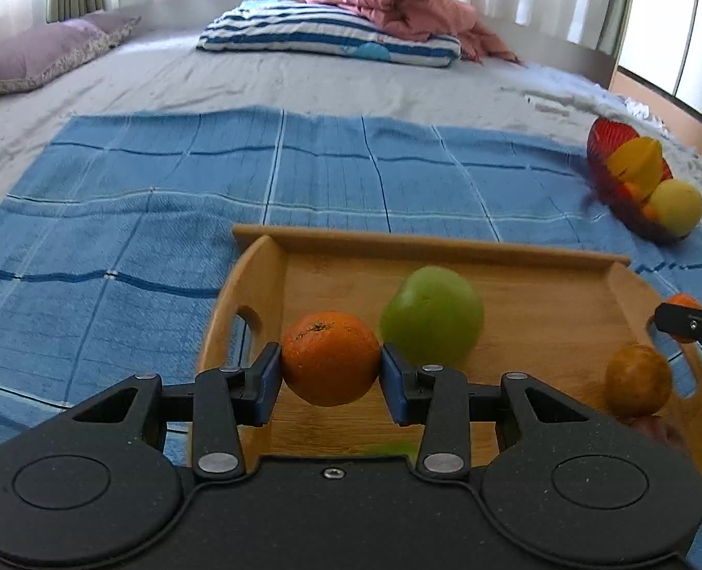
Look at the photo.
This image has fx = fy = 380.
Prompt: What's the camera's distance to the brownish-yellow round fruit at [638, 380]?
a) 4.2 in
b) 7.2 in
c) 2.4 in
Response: b

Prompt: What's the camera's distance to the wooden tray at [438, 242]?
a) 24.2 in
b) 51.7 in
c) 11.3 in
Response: c

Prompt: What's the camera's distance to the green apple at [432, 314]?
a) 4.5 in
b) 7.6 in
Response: b

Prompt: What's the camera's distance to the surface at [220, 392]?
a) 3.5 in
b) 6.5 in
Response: a

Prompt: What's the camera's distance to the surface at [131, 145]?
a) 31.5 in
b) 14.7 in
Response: b

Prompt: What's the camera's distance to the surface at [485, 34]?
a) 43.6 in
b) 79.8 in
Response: a

